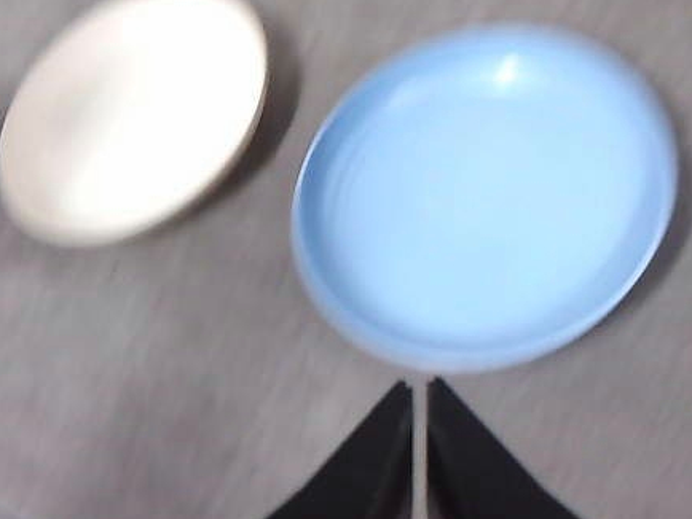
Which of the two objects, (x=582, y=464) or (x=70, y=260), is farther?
(x=70, y=260)

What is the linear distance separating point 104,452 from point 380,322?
0.565 feet

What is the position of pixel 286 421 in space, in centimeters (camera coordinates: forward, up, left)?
(38.3, -8.4, 3.1)

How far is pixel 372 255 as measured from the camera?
0.395 metres

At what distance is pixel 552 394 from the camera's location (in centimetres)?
33.6

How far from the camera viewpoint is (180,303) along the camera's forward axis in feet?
1.435

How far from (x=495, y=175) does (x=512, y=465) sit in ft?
1.022

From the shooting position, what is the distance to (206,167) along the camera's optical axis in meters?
0.460

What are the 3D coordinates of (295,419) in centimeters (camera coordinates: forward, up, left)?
(38.1, -8.3, 2.6)

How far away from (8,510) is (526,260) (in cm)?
31.7

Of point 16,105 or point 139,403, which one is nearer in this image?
point 139,403

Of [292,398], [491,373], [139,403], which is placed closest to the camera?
[491,373]

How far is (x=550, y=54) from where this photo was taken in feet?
1.268

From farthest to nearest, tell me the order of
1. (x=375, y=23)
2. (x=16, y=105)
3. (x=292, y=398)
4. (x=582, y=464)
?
(x=16, y=105) > (x=375, y=23) > (x=292, y=398) > (x=582, y=464)

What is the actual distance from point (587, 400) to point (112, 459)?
25.6cm

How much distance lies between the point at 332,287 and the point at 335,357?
1.49 inches

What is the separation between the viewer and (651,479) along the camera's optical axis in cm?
30.6

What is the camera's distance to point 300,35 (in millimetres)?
490

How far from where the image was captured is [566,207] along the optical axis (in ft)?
1.198

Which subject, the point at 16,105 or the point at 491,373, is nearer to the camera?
the point at 491,373

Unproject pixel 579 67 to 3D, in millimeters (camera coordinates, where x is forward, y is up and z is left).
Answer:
(377, 104, -126)

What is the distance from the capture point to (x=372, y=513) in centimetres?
8.1

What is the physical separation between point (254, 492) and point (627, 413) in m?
0.187
